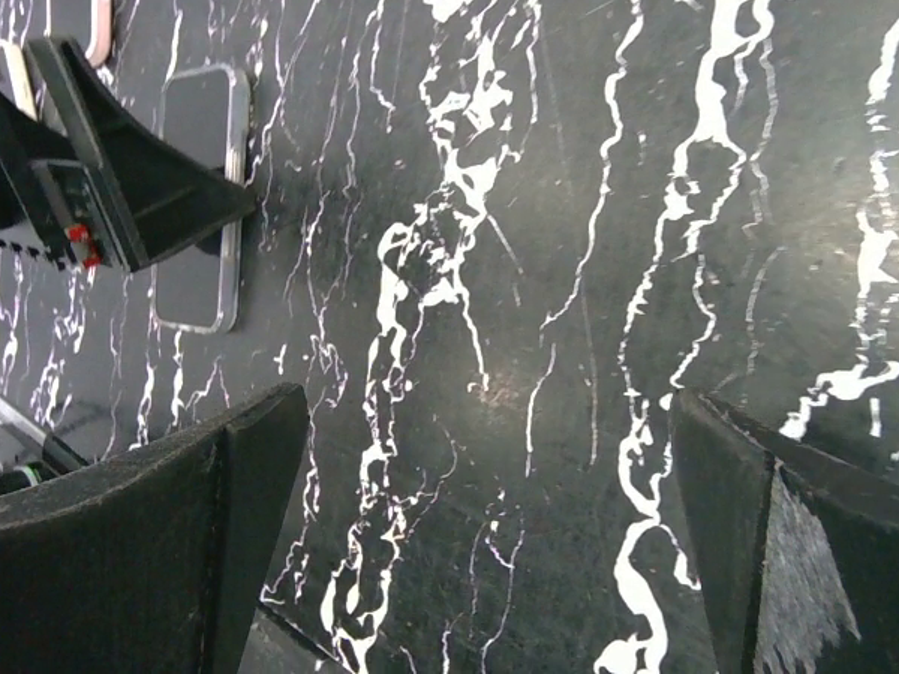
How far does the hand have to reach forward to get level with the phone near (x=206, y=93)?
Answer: Estimated 0.272 m.
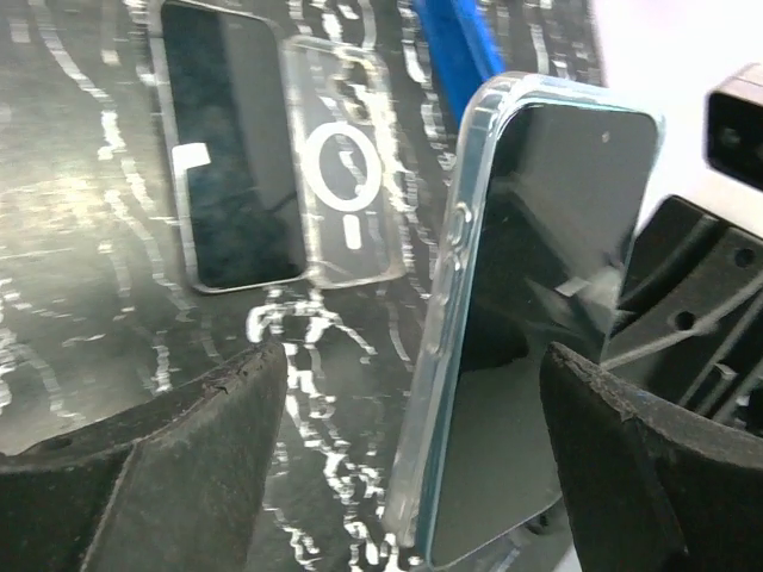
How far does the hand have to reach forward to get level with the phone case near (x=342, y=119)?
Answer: Estimated 0.216 m.
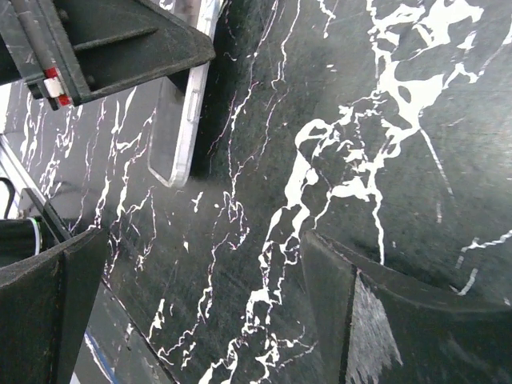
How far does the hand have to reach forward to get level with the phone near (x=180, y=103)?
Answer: Estimated 0.102 m.
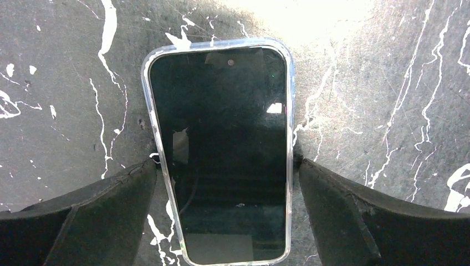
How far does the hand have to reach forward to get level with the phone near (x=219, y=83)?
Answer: Estimated 0.018 m.
